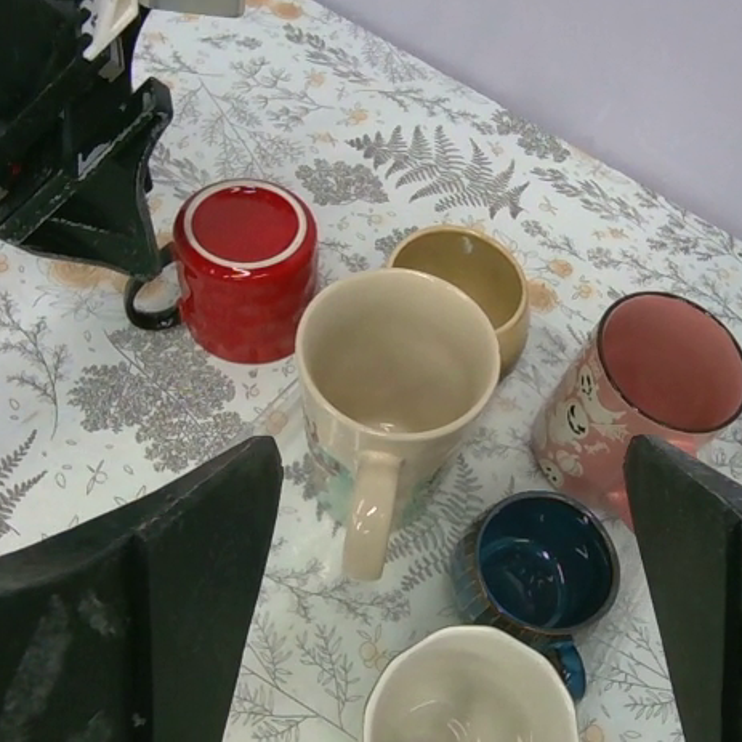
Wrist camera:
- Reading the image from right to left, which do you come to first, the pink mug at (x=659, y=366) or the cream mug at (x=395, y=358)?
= the pink mug
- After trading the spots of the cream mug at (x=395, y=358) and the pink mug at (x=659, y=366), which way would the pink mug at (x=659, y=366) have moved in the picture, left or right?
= left
